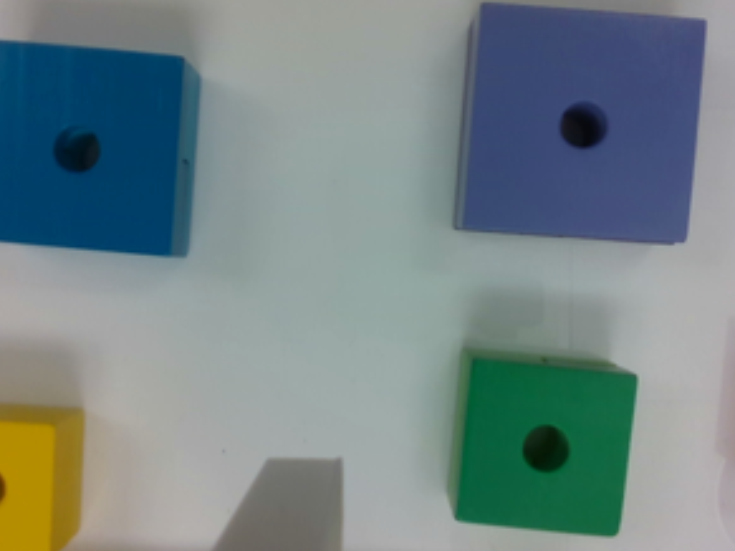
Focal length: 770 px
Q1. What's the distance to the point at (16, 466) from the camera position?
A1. Somewhere near 27.1 cm.

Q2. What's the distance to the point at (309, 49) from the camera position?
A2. Somewhere near 29.3 cm.

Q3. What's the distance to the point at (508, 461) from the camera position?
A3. Somewhere near 26.9 cm.

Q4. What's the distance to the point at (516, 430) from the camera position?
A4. Somewhere near 26.9 cm.

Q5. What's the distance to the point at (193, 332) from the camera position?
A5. Somewhere near 29.8 cm.

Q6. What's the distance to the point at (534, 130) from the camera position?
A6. Somewhere near 26.5 cm.

